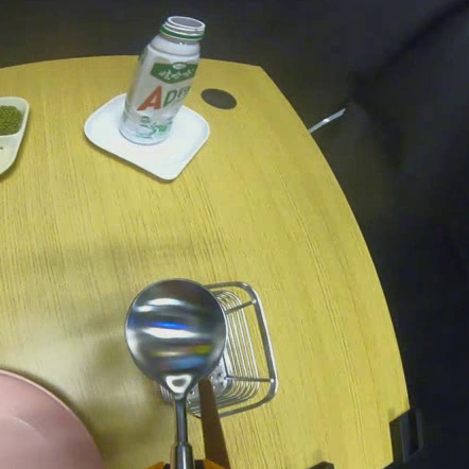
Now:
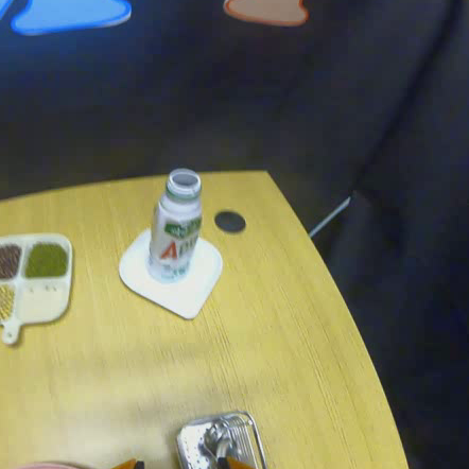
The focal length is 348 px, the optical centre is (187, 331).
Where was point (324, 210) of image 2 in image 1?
[320, 114]
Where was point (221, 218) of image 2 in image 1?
[209, 93]
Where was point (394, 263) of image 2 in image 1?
[386, 177]
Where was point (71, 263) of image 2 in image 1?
[26, 123]
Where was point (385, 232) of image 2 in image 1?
[381, 145]
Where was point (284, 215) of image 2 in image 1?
[279, 105]
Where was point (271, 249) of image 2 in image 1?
[264, 131]
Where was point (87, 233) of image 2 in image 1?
[50, 97]
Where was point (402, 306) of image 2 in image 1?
[390, 222]
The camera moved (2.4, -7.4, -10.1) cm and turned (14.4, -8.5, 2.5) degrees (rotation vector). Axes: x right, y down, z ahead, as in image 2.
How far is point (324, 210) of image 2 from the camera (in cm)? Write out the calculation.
Same point in image 1: (320, 114)
Lens distortion: too large to triangulate
Estimated depth ≈ 84.3 cm
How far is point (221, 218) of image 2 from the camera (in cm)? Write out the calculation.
Same point in image 1: (209, 93)
Lens distortion: too large to triangulate
Estimated depth ≈ 61.5 cm
